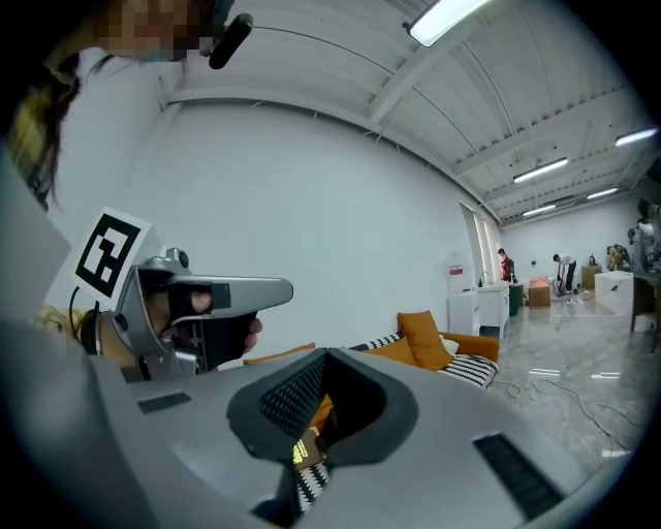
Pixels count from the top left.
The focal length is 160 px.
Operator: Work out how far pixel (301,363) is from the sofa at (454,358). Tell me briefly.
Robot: The estimated distance from the sofa at (454,358) to pixel (301,363) is 144.7 cm.
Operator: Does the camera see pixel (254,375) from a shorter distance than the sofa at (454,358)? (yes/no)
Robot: yes
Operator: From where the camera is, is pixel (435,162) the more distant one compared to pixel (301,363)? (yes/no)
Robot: yes
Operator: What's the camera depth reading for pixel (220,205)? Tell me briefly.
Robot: Pixel (220,205) has a depth from the camera of 76.5 cm.
